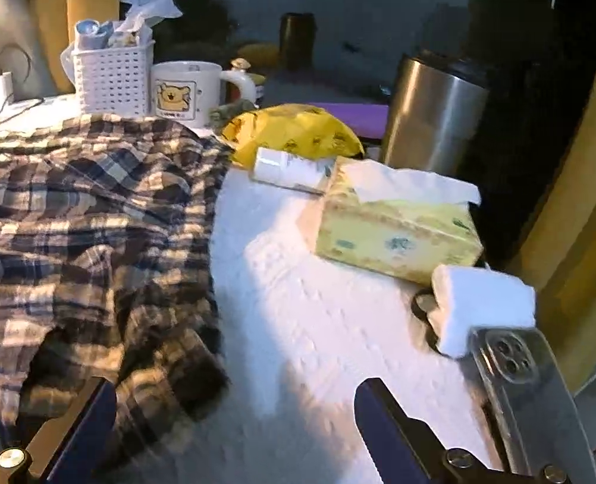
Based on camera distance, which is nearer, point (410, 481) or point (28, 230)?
point (410, 481)

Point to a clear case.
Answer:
(531, 403)

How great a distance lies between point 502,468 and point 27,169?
16.37 inches

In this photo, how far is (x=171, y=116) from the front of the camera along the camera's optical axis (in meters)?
0.437

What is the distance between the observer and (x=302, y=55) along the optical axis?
0.595 m

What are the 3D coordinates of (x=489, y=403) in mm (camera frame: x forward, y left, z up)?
(192, -125, -94)

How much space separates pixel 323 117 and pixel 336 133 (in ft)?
0.074

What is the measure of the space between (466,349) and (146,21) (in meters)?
0.532

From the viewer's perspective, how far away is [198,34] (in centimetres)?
51.7

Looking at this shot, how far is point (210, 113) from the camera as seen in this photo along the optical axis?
1.388 ft

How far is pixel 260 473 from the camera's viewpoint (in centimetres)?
14.1

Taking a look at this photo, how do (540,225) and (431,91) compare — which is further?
(540,225)

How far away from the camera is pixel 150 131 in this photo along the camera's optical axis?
1.144 ft

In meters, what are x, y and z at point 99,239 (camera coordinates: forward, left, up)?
(0.217, 0.130, 0.004)

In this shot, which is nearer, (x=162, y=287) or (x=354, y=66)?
(x=162, y=287)

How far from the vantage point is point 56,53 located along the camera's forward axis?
41.8 centimetres

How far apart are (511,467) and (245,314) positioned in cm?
18.4

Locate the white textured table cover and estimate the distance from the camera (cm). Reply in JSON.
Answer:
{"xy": [299, 308], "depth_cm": 23.0}

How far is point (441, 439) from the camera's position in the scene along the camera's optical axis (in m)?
0.169
